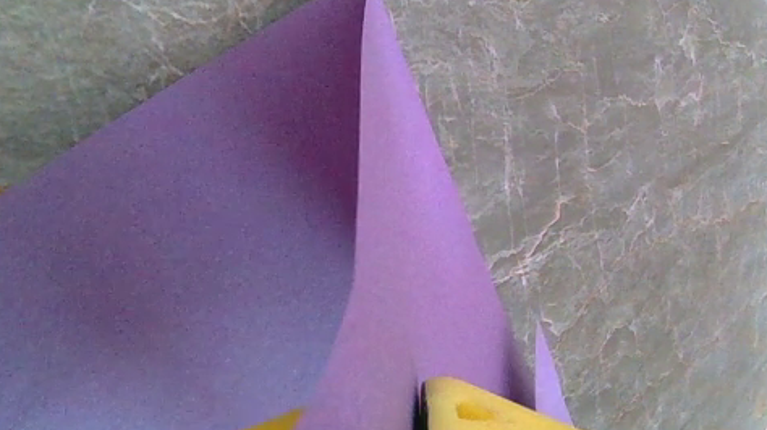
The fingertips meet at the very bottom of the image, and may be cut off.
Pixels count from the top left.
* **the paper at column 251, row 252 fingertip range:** 4 centimetres
